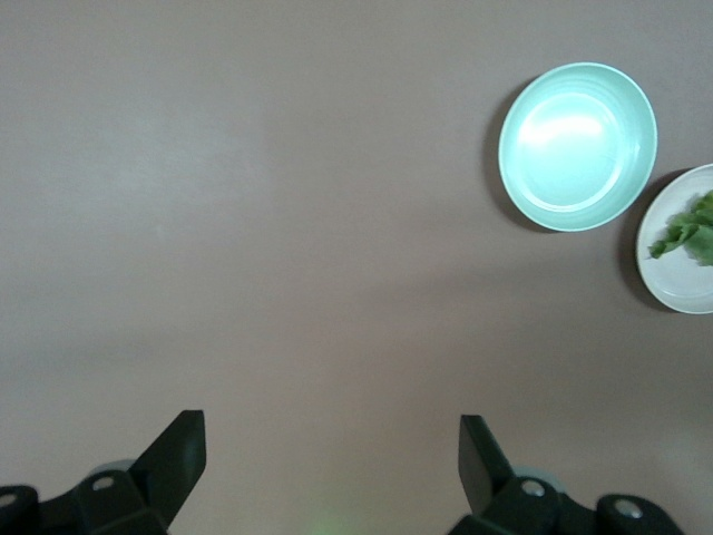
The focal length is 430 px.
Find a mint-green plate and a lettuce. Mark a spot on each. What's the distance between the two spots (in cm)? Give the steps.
Mint-green plate: pixel (577, 146), depth ≈ 54.2 cm
Lettuce: pixel (689, 231), depth ≈ 55.2 cm
Difference in the image plane ≈ 18.3 cm
Depth difference = 55.2 − 54.2 = 1.0 cm
Distance = √(difference in the image plane² + depth difference²) = √(18.3² + 1.0²) = 18.3 cm
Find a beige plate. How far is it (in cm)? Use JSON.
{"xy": [679, 284], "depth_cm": 58.6}
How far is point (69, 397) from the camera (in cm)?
57.1
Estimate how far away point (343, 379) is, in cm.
59.1
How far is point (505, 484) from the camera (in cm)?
11.3
